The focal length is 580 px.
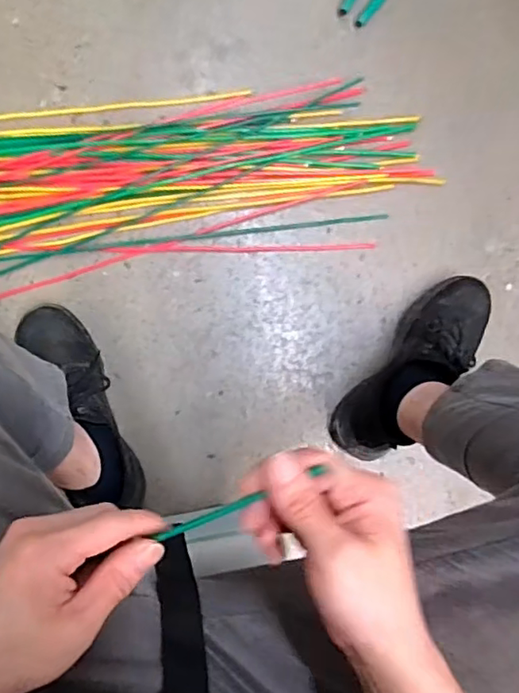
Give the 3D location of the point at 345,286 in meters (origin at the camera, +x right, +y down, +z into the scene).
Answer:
(0.115, -0.080, 0.802)

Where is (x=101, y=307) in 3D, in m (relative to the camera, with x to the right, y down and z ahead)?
(-0.209, -0.050, 0.748)

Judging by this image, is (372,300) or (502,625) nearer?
(502,625)

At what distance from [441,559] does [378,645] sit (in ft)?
0.36

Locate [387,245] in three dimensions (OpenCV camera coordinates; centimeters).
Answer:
(17.3, -13.6, 81.4)

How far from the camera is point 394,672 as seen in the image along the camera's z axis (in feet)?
0.96

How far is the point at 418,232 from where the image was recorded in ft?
2.69

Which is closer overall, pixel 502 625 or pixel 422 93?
pixel 502 625

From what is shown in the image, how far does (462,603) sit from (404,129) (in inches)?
25.72

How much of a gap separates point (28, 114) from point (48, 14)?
0.12 m

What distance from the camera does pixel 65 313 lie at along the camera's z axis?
730mm

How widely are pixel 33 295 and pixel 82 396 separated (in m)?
0.18

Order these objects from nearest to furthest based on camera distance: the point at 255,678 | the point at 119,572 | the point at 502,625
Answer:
the point at 119,572 → the point at 502,625 → the point at 255,678

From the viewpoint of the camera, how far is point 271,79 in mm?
807

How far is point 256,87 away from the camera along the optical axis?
80.2cm

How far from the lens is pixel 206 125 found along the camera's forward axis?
773 millimetres

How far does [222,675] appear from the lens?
1.323 feet

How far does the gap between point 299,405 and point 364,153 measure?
35.4 centimetres

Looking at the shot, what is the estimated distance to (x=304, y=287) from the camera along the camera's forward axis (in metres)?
0.80

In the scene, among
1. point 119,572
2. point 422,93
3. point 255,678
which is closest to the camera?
point 119,572

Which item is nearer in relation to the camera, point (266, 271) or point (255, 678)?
point (255, 678)

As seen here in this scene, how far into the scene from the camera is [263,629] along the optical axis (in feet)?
1.40

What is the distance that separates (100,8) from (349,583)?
76.3 centimetres
